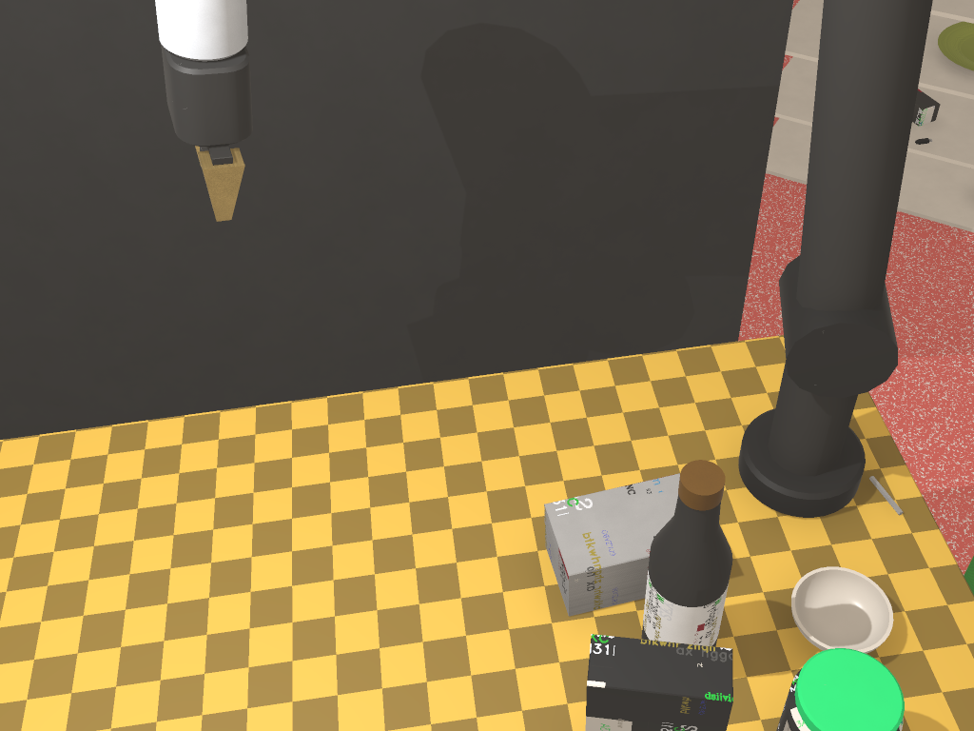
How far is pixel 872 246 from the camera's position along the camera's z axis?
29.93 inches

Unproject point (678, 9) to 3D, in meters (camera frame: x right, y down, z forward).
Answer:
(0.206, -0.382, 1.138)

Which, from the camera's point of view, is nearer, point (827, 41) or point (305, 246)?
point (827, 41)

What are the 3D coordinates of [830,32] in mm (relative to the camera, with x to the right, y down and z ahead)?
(214, -207, 661)

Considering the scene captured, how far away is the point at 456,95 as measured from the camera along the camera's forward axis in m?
1.178

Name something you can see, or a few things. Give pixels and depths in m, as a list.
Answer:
- box (607, 542): 0.878 m
- bottle (690, 563): 0.749 m

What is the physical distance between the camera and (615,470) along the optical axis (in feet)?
3.312

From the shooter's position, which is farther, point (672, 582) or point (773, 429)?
point (773, 429)

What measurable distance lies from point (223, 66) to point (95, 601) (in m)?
0.496

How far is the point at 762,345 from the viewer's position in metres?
1.111

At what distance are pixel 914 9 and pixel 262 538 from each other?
27.06 inches

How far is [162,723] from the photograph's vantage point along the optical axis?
859 mm

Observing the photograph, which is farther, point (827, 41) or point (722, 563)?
point (722, 563)

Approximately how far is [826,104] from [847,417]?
31.2 centimetres

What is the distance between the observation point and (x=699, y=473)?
0.714 m

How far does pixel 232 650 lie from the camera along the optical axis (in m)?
0.901

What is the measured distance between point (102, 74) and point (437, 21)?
0.354m

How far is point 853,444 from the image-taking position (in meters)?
0.971
